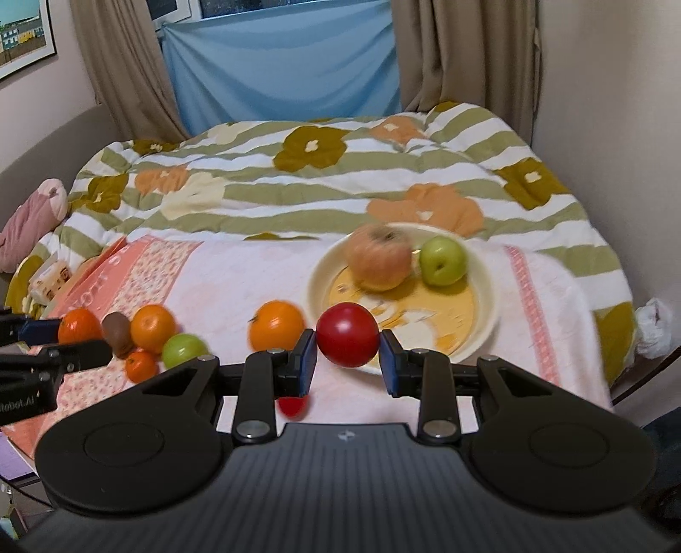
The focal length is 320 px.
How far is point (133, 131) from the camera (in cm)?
134.0
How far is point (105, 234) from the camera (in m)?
0.851
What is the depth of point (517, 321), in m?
0.300
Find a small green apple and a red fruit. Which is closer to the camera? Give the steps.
Small green apple: pixel (443, 260), depth ≈ 31.5 cm
Red fruit: pixel (348, 338), depth ≈ 13.0 cm
Comparison: 13.0 < 31.5
Closer to the camera: red fruit
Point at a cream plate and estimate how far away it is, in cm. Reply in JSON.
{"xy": [452, 321], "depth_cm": 30.7}
